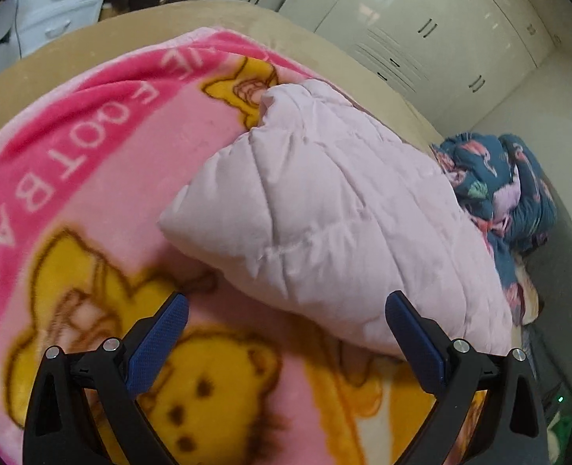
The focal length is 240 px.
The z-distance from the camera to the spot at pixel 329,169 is 15.4 cm.
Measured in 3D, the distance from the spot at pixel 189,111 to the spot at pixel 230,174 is 17.4 cm.
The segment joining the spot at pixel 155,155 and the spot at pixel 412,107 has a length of 165.2 cm.
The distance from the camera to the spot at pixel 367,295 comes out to 14.5 cm.
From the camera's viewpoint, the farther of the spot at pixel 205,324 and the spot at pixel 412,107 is the spot at pixel 412,107.
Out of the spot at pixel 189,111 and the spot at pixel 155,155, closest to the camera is the spot at pixel 155,155.
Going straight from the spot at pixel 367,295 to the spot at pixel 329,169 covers 8.5 cm.
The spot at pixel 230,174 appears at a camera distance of 12.9 cm.
